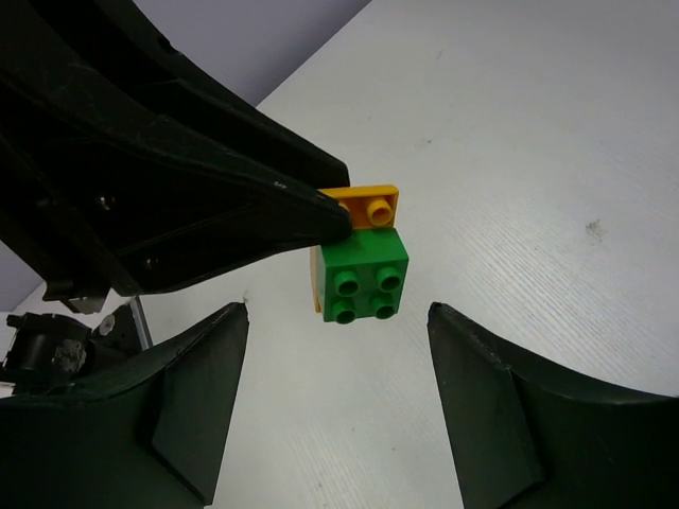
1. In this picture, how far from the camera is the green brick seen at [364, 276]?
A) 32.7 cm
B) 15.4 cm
B
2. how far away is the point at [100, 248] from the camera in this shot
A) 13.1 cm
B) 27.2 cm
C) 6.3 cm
A
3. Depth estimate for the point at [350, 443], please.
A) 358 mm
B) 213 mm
A
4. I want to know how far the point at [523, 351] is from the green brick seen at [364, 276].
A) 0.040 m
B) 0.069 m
B
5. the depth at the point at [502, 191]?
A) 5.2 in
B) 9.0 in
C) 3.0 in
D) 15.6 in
D
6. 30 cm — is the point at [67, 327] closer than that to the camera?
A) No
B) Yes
A
